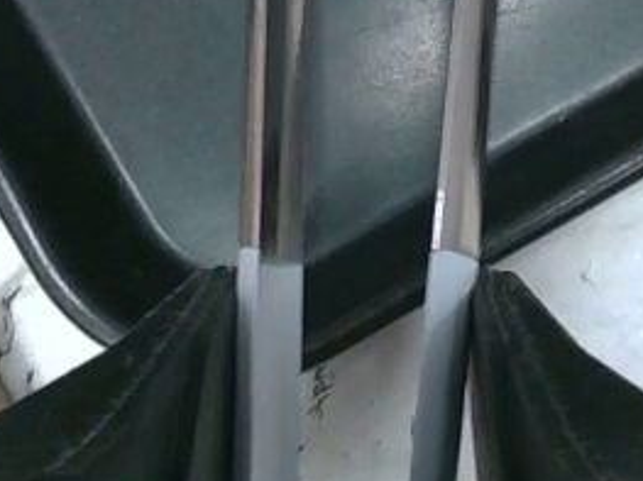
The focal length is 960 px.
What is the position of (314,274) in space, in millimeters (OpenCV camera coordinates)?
(-1, 6, 185)

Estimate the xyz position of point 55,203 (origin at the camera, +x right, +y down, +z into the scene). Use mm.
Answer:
(-48, -7, 177)

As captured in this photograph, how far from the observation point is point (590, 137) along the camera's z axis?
172 mm

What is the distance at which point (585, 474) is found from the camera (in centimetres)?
7.1

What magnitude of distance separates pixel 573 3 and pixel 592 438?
0.120 meters

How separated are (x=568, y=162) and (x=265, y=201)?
0.206 feet

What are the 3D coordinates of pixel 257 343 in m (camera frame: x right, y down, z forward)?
(-0.008, 0.013, 0.130)

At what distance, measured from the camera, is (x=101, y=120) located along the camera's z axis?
19.2 centimetres

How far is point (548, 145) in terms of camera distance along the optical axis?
0.177 metres

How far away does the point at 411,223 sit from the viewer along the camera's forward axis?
18.2cm

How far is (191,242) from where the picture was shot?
19.1 centimetres

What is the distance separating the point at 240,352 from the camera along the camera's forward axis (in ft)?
0.440

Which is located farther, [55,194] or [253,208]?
[55,194]

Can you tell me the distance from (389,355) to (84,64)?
0.083m

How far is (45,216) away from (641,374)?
0.116m

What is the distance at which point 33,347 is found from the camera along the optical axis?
199 mm

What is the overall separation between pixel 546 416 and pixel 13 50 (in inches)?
5.43

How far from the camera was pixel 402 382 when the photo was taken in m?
0.191
